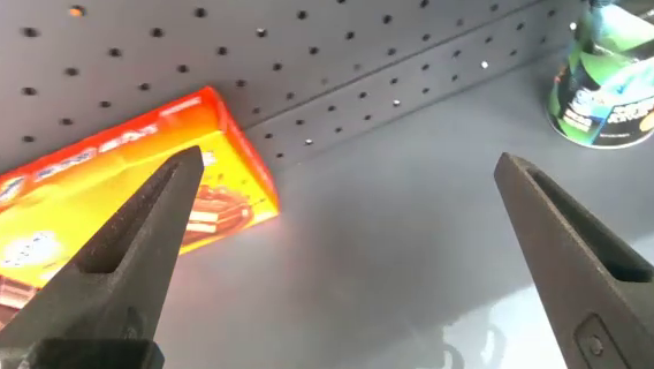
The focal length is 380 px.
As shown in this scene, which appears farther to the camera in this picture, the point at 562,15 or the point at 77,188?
the point at 562,15

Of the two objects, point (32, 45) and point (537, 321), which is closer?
point (32, 45)

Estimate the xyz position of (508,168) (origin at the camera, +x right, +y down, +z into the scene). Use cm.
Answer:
(5.6, -0.5, 11.7)

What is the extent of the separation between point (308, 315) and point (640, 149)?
250mm

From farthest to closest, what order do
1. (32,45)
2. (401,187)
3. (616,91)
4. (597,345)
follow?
1. (401,187)
2. (616,91)
3. (32,45)
4. (597,345)

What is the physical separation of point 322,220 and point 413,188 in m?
0.069

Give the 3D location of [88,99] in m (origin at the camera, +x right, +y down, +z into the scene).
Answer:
(-0.130, -0.046, 0.201)

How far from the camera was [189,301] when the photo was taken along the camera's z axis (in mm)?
260

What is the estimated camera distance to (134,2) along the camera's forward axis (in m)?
0.173

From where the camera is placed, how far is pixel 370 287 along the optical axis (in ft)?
0.797

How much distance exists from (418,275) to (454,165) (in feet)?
0.281

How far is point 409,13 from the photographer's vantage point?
0.232 m

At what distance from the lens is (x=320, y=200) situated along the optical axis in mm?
281

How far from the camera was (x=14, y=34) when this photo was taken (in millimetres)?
165

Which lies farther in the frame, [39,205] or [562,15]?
[562,15]

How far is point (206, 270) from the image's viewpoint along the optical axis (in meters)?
0.269

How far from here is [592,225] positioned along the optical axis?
0.089 metres

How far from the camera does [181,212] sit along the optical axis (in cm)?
10.9

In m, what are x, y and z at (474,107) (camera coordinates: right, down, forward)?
(0.115, -0.060, 0.295)

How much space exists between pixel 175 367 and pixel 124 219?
0.639 feet

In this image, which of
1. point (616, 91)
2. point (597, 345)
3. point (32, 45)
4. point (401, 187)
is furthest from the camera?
point (401, 187)

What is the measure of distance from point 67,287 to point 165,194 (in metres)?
0.032

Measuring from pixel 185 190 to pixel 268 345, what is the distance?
6.30 inches
